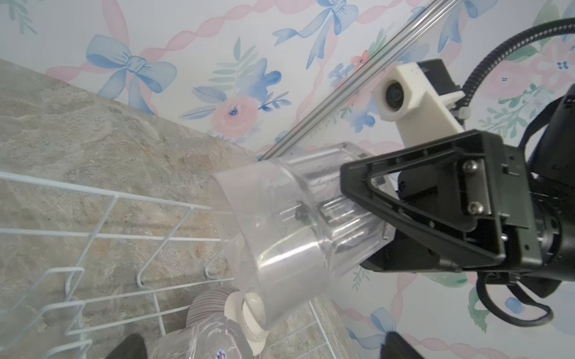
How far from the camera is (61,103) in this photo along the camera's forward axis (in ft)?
1.205

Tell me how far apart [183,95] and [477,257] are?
0.540m

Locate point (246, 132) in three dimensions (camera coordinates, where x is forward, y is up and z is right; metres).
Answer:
(0.760, 0.118, -0.116)

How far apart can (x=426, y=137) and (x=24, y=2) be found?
18.09 inches

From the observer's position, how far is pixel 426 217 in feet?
0.478

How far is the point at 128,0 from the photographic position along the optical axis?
14.61 inches

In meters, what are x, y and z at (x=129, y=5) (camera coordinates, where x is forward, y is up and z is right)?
(0.377, 0.227, -0.224)

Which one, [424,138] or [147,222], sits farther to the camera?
[147,222]

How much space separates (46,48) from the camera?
0.355 meters

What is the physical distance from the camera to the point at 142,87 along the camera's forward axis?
48.1 centimetres

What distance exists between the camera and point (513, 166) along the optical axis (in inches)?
6.37

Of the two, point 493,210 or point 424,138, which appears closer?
point 493,210

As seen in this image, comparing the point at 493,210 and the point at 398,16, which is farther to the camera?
the point at 398,16

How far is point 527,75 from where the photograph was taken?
0.654 meters

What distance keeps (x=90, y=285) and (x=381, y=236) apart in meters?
0.288

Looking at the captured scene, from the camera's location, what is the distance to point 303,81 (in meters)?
0.718

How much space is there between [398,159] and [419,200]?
0.059m
